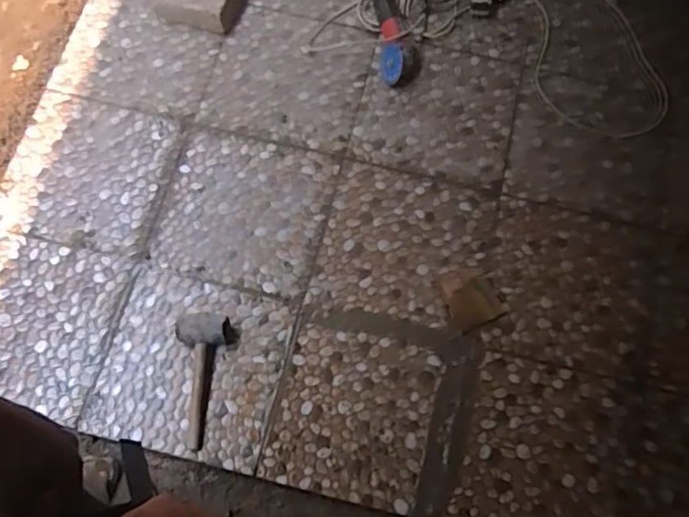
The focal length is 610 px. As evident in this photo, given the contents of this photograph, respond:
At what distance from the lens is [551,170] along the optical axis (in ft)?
5.064

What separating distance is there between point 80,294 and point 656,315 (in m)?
1.307

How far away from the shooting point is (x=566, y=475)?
4.157ft

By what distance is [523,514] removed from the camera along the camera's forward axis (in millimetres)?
1234

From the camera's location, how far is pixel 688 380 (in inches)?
51.72

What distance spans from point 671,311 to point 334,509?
2.876ft

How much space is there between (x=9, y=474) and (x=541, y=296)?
1212mm

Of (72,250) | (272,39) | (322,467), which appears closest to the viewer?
(322,467)

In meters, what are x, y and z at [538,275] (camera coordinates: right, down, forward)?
(0.454, 0.040, 1.436)

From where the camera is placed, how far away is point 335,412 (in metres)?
1.309

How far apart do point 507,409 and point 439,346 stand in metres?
0.199

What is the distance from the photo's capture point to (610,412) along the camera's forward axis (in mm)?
1302

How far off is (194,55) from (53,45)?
0.413 metres

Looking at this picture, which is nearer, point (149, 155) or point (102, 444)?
point (102, 444)

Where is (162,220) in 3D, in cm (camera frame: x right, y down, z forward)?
(-43.0, -8.9, 146.0)

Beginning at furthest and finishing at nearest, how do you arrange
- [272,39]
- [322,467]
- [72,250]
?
[272,39]
[72,250]
[322,467]

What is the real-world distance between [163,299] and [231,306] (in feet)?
0.506

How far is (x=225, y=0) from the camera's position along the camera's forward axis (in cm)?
160.2

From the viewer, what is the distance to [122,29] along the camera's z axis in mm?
1617

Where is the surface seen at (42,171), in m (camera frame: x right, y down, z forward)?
(-0.716, -0.206, 1.472)

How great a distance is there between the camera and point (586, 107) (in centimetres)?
161.6

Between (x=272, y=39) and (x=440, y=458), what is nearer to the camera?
(x=440, y=458)

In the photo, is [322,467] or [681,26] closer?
[322,467]
